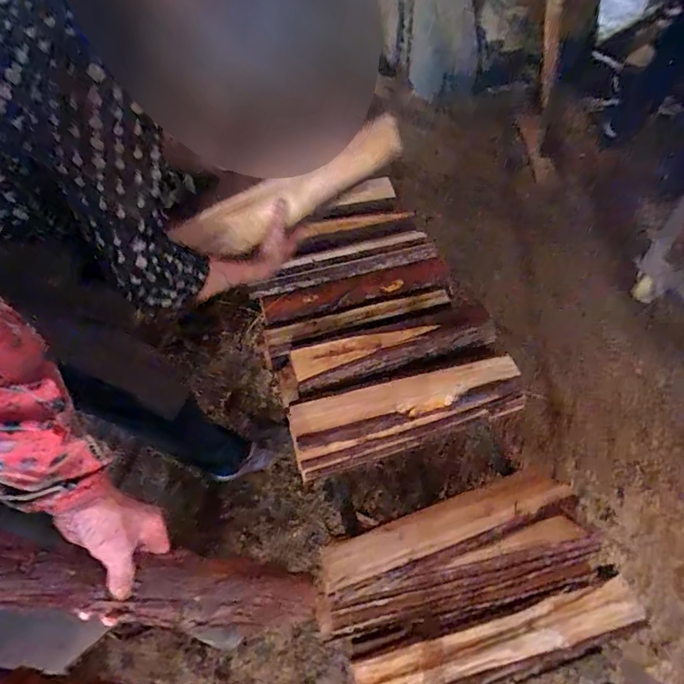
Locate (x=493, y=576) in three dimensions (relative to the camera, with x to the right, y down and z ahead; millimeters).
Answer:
(264, 408, 771)

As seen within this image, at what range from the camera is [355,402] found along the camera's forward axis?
98.4 centimetres

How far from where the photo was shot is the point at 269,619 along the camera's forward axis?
3.182ft

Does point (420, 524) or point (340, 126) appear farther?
point (340, 126)

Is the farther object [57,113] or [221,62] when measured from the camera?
[221,62]

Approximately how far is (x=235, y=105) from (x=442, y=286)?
0.80 meters

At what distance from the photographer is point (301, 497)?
1.15m

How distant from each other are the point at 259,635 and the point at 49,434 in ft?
2.61

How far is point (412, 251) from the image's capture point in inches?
50.30

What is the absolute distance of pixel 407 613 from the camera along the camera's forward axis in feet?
2.49

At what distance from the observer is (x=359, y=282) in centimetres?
126.4

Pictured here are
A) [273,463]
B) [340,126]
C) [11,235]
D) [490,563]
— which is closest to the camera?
[11,235]

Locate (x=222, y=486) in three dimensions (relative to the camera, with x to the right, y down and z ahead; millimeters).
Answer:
(-315, 381, 1168)

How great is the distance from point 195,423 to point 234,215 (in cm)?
66.0

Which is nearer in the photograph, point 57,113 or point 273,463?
point 57,113

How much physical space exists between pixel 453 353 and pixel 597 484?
1.664 ft

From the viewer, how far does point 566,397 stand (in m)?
1.33

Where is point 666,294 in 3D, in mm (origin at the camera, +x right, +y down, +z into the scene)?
(912, -134, 1245)

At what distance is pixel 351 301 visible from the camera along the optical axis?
1249 mm

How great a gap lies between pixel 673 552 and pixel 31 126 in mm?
1390

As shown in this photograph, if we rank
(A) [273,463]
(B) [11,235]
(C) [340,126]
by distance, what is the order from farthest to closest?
(A) [273,463]
(C) [340,126]
(B) [11,235]

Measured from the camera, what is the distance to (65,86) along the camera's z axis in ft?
1.38

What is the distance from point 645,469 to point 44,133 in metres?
1.39
